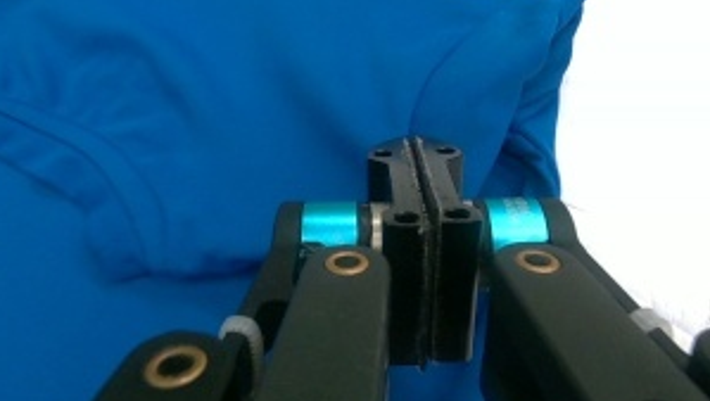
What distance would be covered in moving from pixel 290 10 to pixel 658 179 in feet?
0.413

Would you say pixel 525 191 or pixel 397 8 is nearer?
pixel 525 191

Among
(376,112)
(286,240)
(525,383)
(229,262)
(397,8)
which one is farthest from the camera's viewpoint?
(397,8)

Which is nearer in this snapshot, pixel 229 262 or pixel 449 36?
pixel 229 262

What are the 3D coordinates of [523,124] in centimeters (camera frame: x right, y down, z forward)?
(4.5, -2.0, 13.7)

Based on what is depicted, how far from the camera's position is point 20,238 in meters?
0.154

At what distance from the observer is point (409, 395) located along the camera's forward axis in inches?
3.86

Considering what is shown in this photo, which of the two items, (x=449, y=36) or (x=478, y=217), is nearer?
(x=478, y=217)

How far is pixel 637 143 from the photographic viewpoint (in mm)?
141

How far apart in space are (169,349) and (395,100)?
11.1cm

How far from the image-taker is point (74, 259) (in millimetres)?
145

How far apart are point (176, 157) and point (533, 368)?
0.416 ft

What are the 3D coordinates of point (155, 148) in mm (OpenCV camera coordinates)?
(-63, -17, 162)

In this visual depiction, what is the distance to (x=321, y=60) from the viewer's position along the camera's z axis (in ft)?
0.541

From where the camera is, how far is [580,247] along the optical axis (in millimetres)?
83

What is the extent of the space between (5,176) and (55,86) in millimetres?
37

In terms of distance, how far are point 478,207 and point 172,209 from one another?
0.087 metres

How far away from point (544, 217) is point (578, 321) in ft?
0.098

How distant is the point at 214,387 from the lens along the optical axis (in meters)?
0.054

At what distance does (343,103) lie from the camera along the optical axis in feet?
0.508

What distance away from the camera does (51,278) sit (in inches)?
5.74

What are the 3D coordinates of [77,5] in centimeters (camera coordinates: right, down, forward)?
(-10.8, -7.6, 19.8)

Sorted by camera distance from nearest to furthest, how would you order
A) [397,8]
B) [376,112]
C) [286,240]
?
[286,240] → [376,112] → [397,8]
